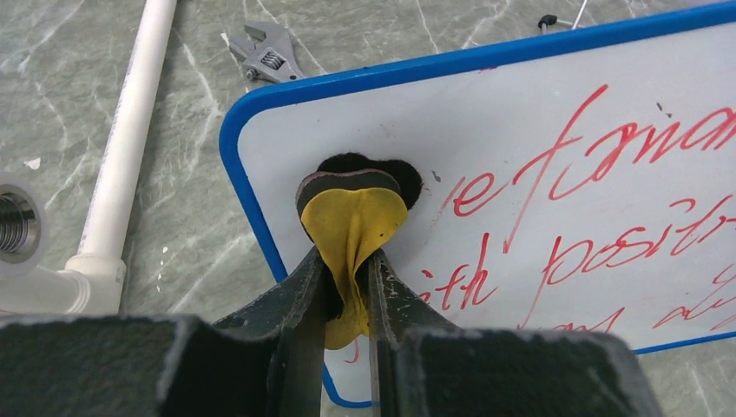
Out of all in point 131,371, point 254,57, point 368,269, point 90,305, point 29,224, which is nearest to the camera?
point 131,371

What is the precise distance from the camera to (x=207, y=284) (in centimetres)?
27.0

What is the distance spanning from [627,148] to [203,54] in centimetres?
37.4

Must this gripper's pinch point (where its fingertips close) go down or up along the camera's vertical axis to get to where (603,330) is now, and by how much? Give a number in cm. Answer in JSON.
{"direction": "down", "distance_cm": 4.8}

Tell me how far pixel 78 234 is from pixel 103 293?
78 millimetres

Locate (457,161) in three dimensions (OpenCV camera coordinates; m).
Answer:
(0.034, -0.018, 0.139)

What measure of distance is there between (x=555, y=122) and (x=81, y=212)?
32.5 cm

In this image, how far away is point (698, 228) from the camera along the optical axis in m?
0.165

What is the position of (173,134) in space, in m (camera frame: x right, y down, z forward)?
(-0.169, -0.067, 0.325)

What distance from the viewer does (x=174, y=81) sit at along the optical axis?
352mm

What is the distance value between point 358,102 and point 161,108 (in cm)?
28.8

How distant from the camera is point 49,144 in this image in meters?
0.307

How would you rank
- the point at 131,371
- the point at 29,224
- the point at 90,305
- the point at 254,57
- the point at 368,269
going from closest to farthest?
the point at 131,371, the point at 368,269, the point at 29,224, the point at 90,305, the point at 254,57

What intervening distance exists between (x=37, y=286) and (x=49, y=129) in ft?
0.650

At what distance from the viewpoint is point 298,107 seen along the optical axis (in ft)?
0.392

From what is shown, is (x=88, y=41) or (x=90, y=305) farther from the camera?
(x=88, y=41)

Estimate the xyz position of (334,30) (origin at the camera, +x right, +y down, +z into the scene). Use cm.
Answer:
(-3.5, -19.6, 40.7)

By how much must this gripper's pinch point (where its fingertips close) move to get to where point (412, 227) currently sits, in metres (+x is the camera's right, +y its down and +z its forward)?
(0.025, -0.011, 0.005)

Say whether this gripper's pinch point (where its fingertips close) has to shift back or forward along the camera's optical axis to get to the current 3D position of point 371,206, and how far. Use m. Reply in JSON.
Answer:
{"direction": "back", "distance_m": 0.027}

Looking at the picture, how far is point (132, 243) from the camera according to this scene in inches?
10.93

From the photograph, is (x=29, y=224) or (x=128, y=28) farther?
(x=128, y=28)

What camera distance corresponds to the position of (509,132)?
0.134 m

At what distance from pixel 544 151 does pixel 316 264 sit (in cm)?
9.4

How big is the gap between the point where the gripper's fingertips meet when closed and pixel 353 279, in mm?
21

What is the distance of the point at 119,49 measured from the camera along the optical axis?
36.2 cm

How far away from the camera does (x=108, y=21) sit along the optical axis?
0.378 metres
